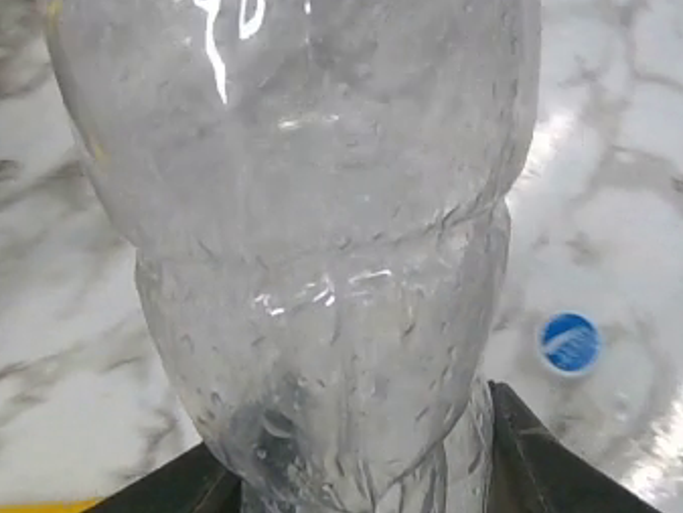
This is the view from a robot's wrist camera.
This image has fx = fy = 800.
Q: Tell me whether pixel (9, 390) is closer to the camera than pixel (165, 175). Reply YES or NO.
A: NO
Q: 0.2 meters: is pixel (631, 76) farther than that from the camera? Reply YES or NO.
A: YES
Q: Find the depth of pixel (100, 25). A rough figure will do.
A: 0.08 meters
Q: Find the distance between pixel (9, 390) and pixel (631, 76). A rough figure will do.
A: 0.31 meters
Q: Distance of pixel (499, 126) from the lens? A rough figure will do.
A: 0.09 meters
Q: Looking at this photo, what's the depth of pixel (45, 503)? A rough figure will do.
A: 0.30 meters
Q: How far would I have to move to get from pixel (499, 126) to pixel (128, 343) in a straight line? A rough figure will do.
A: 0.27 meters
